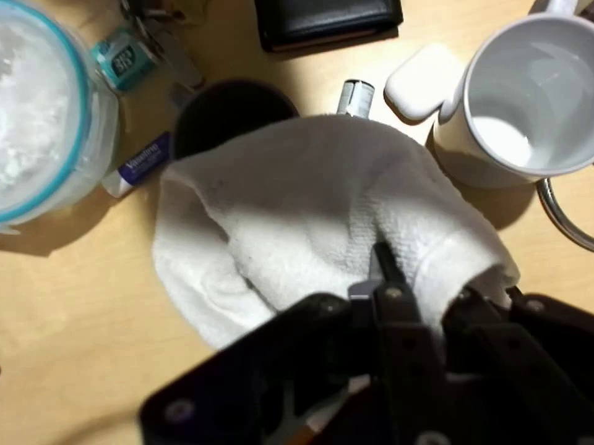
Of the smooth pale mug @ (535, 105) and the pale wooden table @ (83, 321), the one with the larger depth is the pale wooden table.
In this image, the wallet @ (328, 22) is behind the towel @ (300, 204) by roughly 18cm.
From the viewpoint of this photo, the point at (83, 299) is 40cm away.
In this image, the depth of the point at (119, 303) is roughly 39cm.
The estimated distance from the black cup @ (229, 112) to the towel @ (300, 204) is 17cm.
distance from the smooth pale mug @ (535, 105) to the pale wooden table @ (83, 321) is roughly 40cm
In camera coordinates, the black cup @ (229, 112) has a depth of 33cm.
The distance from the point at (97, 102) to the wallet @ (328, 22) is 18cm.
